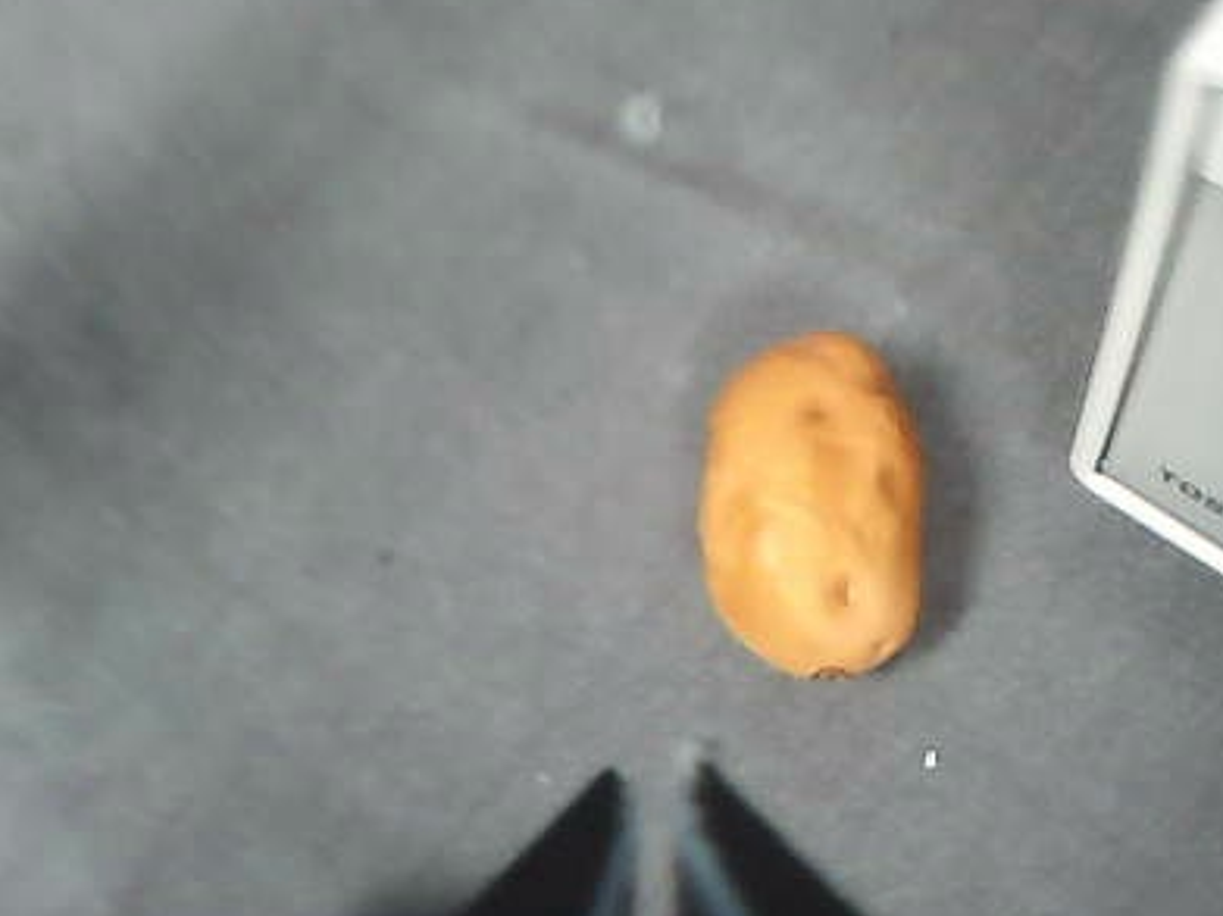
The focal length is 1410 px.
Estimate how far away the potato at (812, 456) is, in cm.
37.1
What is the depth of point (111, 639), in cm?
42.7
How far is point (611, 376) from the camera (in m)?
0.43
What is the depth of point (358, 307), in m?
0.45
